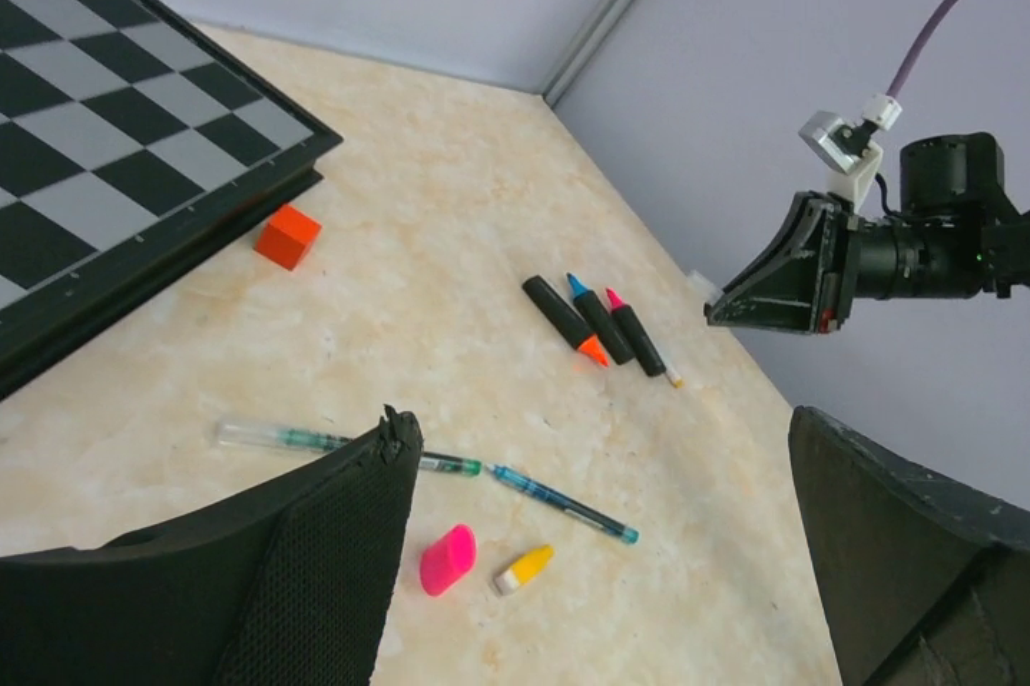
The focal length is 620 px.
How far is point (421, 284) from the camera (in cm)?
45.4
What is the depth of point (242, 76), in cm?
40.5
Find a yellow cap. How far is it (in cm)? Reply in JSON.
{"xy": [523, 567], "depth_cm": 34.8}
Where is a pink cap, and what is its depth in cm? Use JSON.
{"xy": [447, 559], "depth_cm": 30.3}
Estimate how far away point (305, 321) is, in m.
0.368
